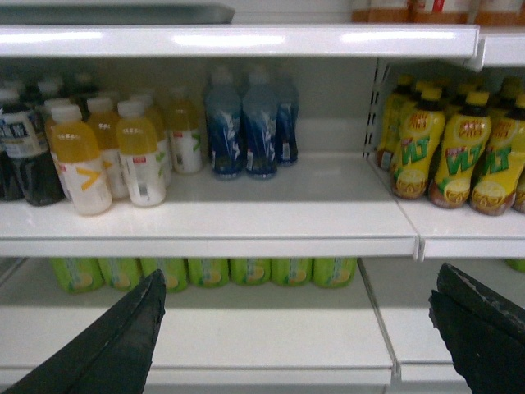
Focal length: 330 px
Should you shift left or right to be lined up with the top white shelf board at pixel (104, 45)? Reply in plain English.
Relative to my fingers, the top white shelf board at pixel (104, 45) is on my left.
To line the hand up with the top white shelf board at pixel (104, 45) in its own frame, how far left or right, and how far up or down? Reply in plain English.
The alignment correction needed for the top white shelf board at pixel (104, 45) in the gripper's own frame is 20.1 cm left and 4.0 cm up.
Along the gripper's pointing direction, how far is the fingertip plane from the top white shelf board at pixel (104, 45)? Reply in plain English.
To be level with the top white shelf board at pixel (104, 45), the gripper must still advance 33.4 cm.
